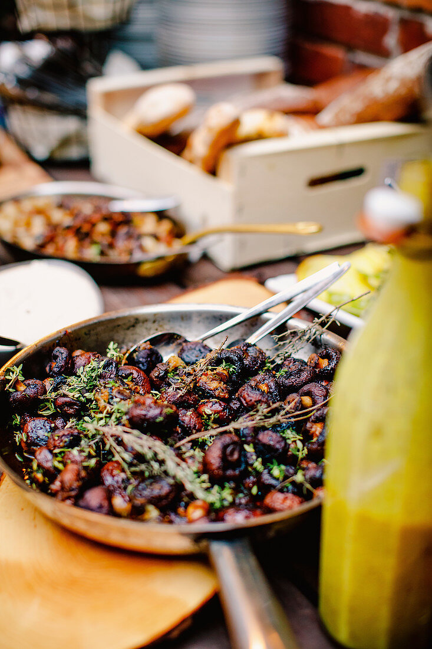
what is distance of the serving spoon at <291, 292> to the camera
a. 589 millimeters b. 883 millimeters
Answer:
a. 589 millimeters
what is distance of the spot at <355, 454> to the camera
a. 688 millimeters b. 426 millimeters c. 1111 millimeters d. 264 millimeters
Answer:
b. 426 millimeters
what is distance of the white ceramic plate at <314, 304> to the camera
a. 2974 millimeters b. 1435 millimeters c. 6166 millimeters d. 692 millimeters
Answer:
d. 692 millimeters
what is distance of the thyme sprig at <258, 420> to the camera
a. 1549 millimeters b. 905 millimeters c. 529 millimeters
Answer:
c. 529 millimeters
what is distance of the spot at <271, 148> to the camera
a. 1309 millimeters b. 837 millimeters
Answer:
b. 837 millimeters
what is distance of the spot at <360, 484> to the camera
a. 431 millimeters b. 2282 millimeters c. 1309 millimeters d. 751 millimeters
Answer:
a. 431 millimeters
